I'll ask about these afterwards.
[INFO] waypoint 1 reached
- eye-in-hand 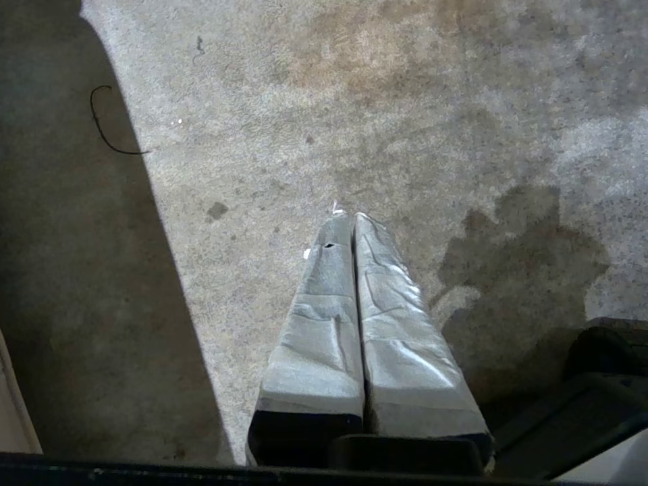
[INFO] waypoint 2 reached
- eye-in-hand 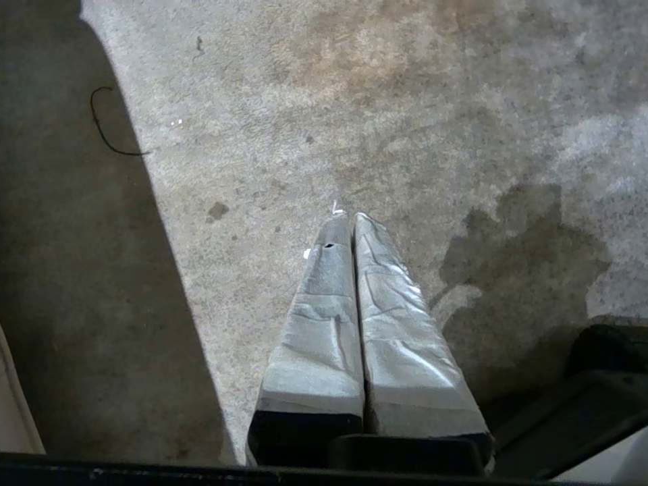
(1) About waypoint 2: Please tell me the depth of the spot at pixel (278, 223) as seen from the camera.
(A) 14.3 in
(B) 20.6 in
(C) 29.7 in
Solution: (B)
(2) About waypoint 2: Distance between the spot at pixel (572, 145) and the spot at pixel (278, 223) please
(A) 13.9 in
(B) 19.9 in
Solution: (A)
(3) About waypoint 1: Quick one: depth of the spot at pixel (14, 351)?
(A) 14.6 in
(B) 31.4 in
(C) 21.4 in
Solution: (C)
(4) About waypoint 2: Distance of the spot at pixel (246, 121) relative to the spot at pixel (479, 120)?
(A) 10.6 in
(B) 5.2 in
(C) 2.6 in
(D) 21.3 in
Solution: (A)
